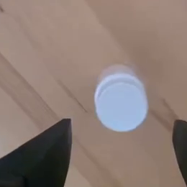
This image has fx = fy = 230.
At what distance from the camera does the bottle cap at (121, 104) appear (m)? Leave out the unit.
0.160

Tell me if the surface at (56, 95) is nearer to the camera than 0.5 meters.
yes

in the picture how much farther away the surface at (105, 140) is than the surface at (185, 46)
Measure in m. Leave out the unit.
0.033

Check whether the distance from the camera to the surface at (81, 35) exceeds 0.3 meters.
no

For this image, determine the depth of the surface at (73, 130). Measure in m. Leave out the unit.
0.243

